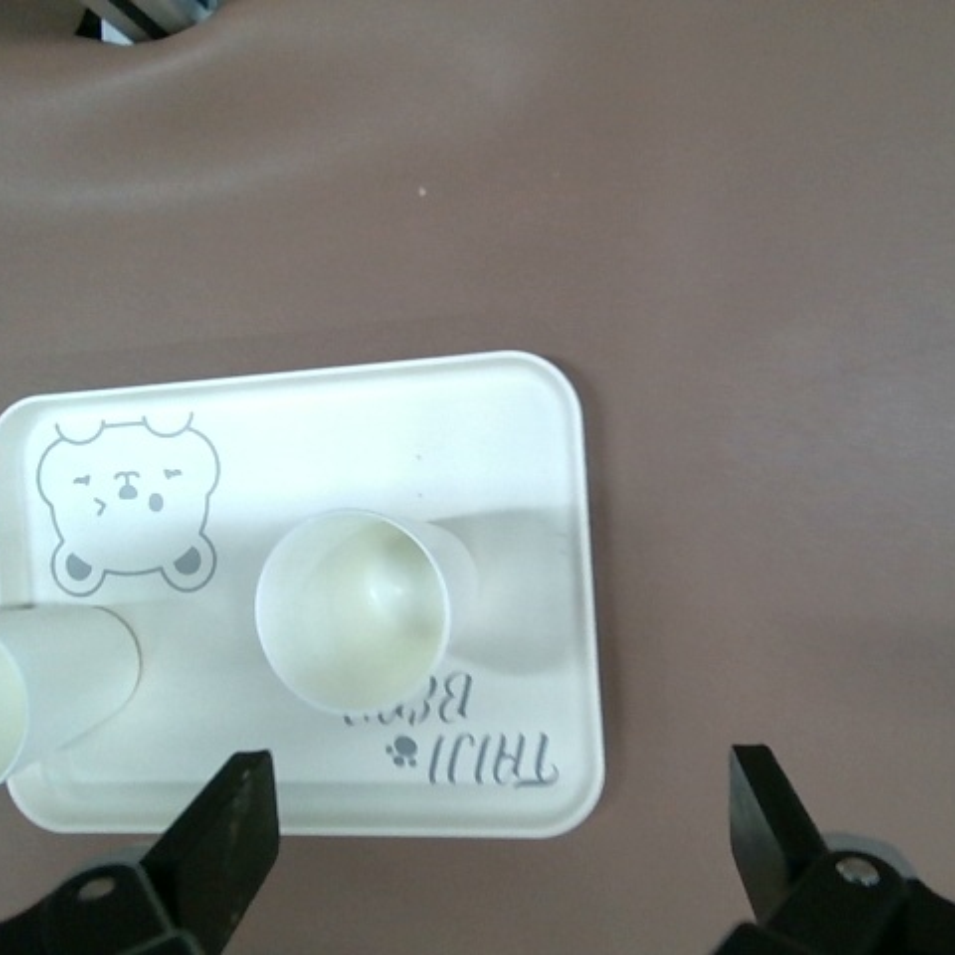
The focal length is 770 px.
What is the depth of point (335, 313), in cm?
37.4
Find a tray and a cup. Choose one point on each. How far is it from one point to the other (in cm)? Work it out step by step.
Tray: at (140, 502), depth ≈ 38.9 cm
Cup: at (2, 707), depth ≈ 34.4 cm
Offset across the image ≈ 9.9 cm
Depth offset = 38.9 − 34.4 = 4.5 cm
Total distance = √(offset across the image² + depth offset²) = √(9.9² + 4.5²) = 10.9 cm
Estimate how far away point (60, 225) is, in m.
0.398
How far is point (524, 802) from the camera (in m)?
0.356
